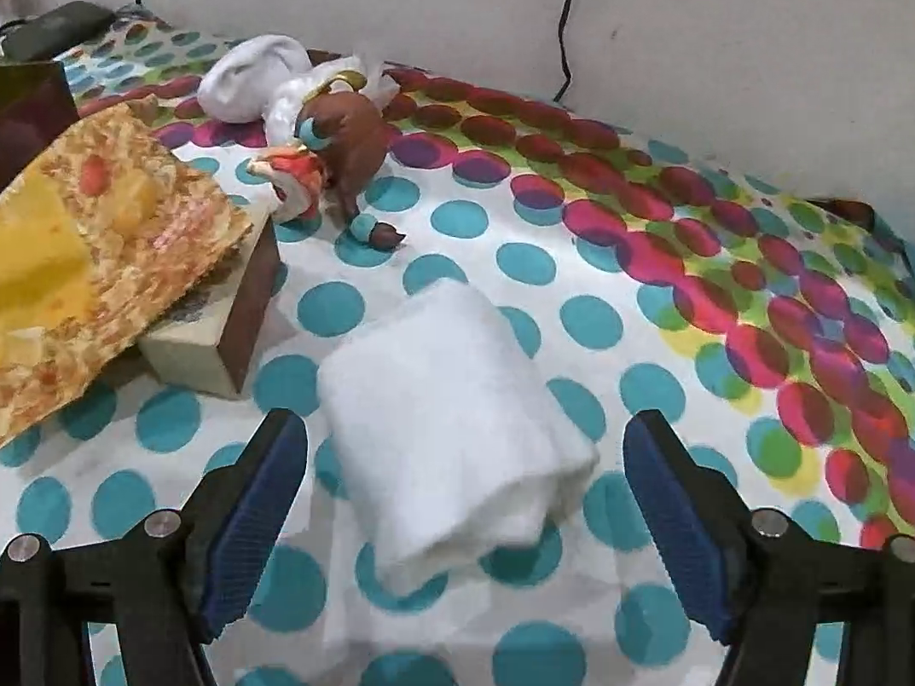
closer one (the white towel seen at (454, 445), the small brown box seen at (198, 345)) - the white towel
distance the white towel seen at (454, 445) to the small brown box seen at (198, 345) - 8.3 cm
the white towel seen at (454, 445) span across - 5.0 cm
